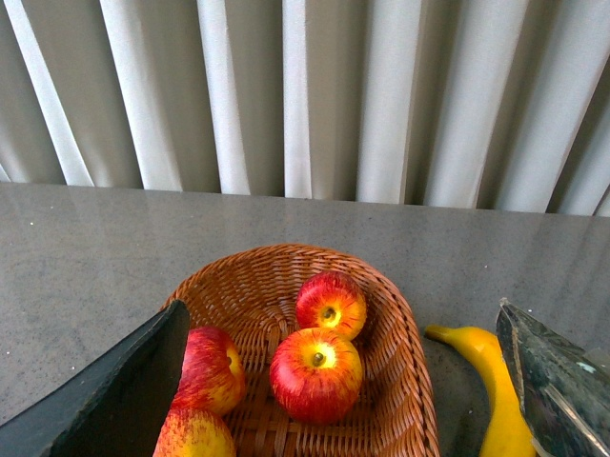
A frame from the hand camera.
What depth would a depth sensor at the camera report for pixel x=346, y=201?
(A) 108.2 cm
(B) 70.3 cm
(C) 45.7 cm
(B) 70.3 cm

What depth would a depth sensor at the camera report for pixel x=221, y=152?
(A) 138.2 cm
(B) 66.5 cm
(B) 66.5 cm

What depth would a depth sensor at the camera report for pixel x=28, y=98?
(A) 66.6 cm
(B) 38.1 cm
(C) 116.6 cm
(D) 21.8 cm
(A) 66.6 cm

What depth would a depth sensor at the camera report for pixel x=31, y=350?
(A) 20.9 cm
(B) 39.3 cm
(B) 39.3 cm

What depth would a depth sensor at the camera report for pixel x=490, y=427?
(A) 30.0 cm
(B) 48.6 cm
(A) 30.0 cm

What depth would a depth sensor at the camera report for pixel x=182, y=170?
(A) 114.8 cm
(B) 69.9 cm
(B) 69.9 cm

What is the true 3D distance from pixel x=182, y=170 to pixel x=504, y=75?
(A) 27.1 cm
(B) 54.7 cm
(B) 54.7 cm

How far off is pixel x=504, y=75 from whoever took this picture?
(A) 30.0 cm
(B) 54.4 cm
(B) 54.4 cm

